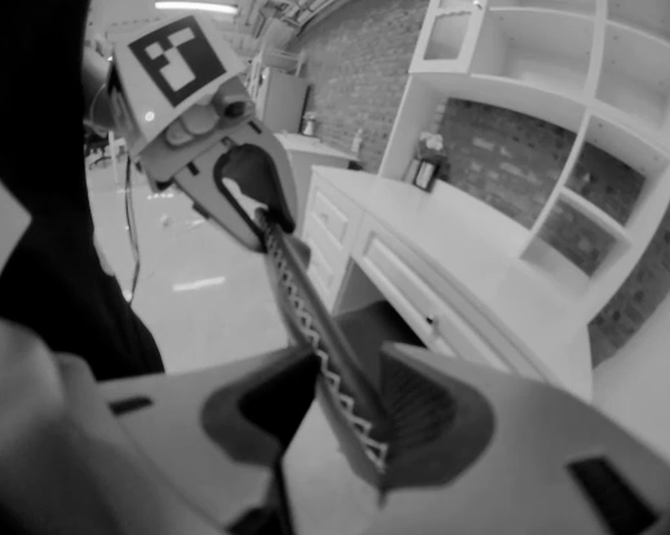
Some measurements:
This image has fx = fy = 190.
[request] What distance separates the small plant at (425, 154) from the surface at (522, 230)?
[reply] Approximately 59 cm.
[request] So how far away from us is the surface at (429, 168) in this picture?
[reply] Approximately 84 cm.
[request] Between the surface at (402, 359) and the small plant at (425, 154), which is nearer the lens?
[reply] The surface at (402, 359).
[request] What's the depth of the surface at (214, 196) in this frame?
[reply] Approximately 13 cm.
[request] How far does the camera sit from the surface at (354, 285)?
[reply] Approximately 70 cm.
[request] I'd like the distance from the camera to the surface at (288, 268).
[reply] Approximately 14 cm.
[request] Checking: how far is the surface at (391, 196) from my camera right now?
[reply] Approximately 64 cm.
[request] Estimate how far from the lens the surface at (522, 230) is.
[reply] Approximately 55 cm.
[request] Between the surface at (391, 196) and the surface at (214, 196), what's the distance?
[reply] Approximately 62 cm.
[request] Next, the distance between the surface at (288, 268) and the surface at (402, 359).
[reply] Approximately 10 cm.
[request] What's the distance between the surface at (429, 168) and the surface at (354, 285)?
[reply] Approximately 71 cm.
